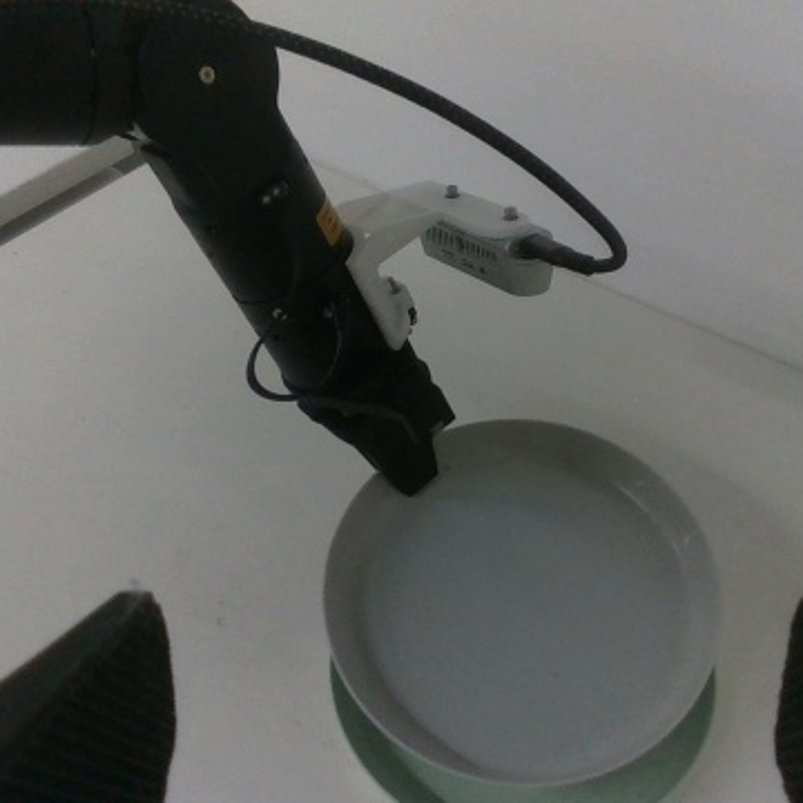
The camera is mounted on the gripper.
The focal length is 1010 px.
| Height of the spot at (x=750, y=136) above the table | 13.6 centimetres |
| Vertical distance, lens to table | 46.2 centimetres |
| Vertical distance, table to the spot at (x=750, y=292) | 3.2 centimetres |
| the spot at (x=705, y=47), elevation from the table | 17.9 centimetres |
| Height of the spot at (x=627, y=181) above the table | 7.7 centimetres |
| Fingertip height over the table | 35.5 centimetres |
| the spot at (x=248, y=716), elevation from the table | 0.0 centimetres |
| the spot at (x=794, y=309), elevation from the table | 3.5 centimetres |
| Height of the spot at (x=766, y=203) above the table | 9.9 centimetres |
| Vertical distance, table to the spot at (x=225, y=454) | 0.0 centimetres |
